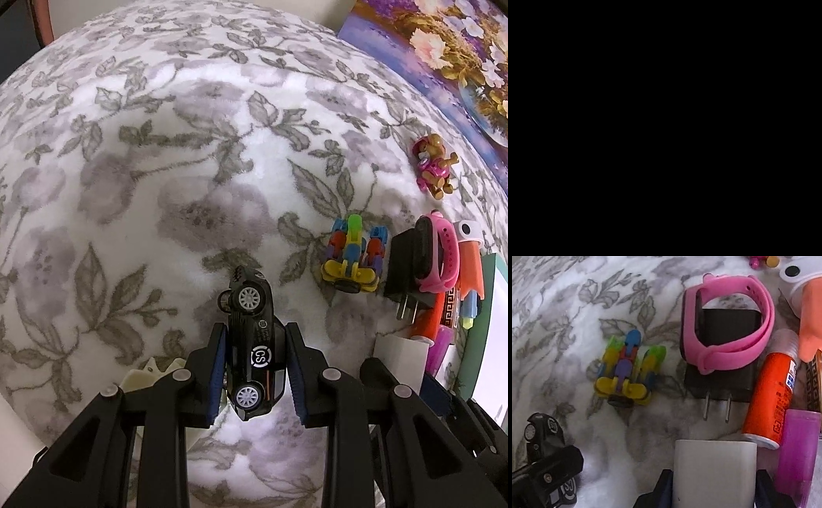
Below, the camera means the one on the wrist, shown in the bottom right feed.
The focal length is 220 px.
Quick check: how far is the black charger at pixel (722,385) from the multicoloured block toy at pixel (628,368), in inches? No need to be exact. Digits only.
2
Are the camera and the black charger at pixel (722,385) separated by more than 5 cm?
yep
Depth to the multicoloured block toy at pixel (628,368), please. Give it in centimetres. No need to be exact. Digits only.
13
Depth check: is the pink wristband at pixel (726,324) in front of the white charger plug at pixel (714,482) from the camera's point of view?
nope
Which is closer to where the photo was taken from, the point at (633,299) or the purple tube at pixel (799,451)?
purple tube at pixel (799,451)
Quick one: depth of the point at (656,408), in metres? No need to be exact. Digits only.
0.15
